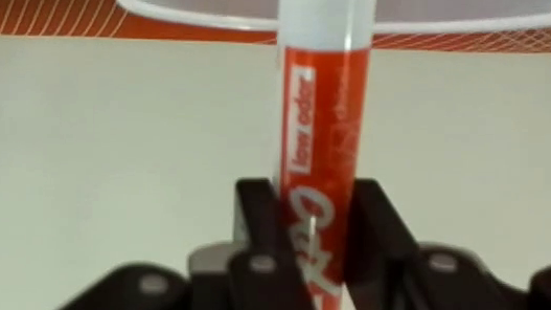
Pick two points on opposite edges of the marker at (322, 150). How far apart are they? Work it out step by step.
Real size ~ 1.5 cm
Edge pixels: (280, 150), (357, 151)
Size in pixels = sqrt((357 - 280)**2 + (151 - 150)**2) = 77 px
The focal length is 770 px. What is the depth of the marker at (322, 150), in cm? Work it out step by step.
Distance = focal length * real size / size in pixels = 770 * 1.5 / 77 = 15.0 cm
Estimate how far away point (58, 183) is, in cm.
100.6
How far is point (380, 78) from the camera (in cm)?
104.3
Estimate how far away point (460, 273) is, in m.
0.125
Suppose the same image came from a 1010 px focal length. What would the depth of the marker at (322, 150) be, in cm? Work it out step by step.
Distance = focal length * real size / size in pixels = 1010 * 1.5 / 77 = 19.7 cm
